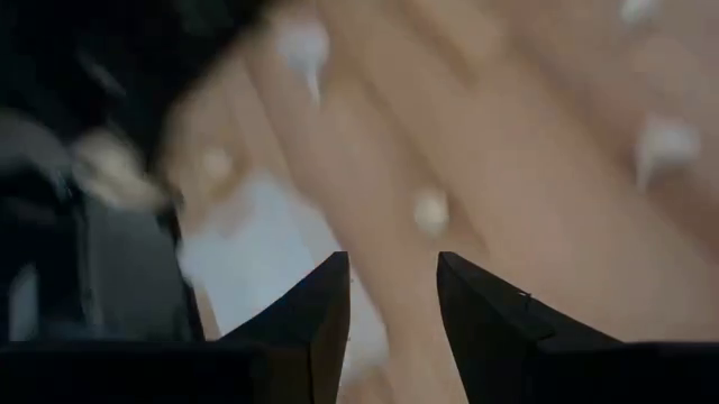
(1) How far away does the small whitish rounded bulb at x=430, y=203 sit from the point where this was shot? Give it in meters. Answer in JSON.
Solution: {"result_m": 0.338}
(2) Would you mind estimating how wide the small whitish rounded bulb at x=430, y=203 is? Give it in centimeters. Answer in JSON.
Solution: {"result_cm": 3.2}
